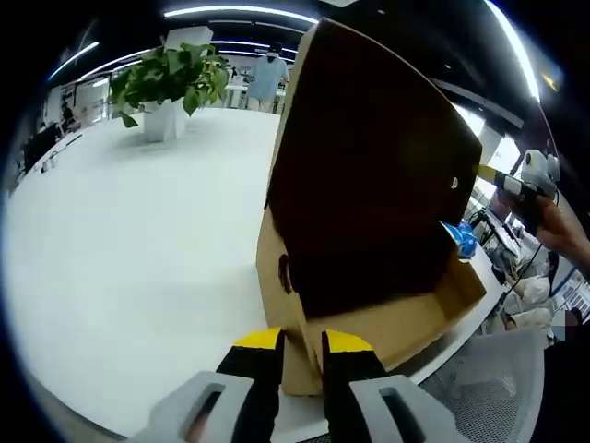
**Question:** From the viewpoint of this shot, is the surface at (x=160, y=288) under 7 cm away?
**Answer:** no

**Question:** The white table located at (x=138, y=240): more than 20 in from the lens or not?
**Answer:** no

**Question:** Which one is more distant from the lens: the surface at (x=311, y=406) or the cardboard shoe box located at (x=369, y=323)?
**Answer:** the cardboard shoe box located at (x=369, y=323)

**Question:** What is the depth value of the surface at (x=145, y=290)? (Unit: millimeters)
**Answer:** 152 mm

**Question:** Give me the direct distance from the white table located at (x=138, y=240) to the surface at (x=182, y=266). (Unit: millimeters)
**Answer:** 83 mm

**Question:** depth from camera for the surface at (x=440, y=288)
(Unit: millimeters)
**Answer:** 247 mm

